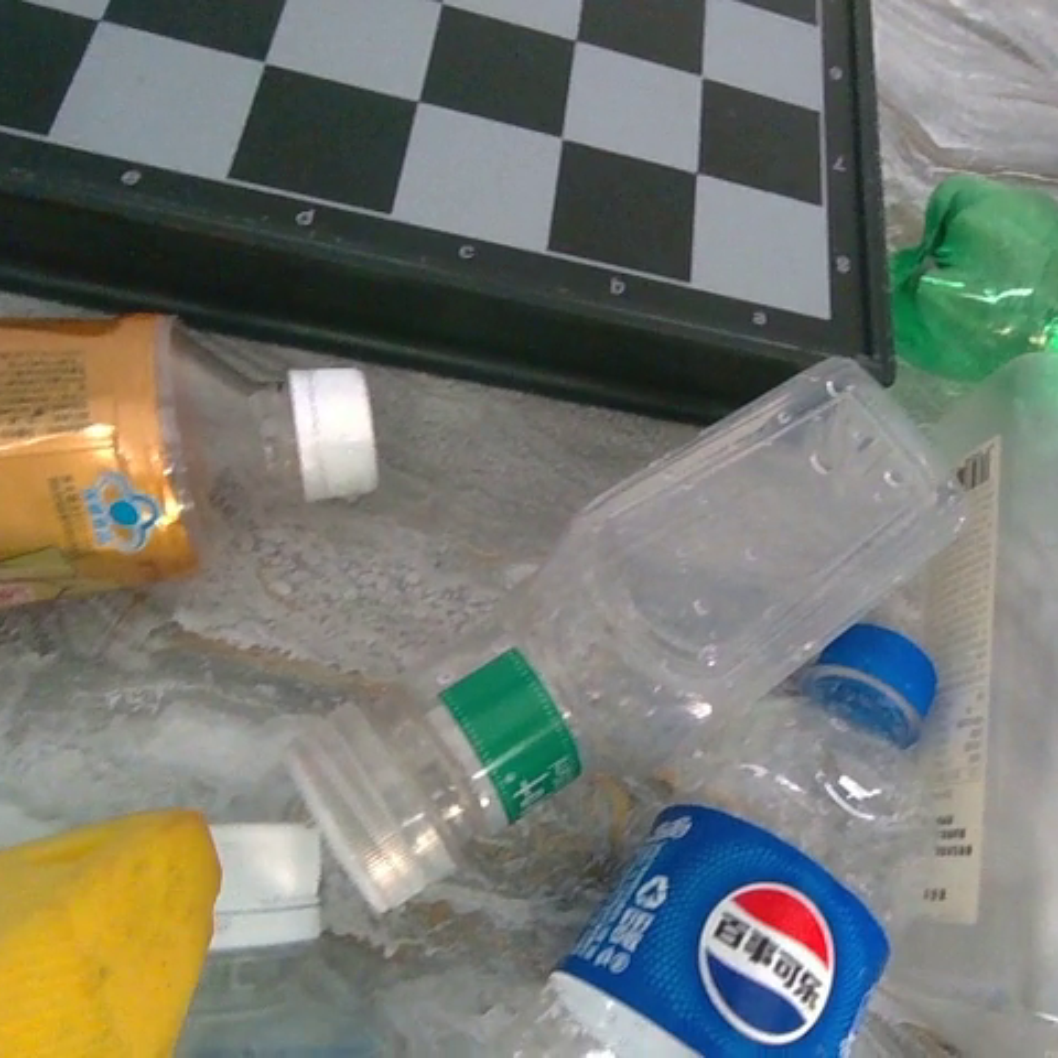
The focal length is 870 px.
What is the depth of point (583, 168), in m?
0.238
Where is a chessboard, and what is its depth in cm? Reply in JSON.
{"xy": [589, 199], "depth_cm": 23.5}
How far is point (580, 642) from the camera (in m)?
0.177
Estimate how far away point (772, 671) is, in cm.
18.7
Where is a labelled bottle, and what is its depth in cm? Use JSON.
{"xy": [702, 578], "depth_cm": 18.4}
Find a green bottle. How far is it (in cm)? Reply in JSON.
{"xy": [1006, 281], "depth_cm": 25.4}
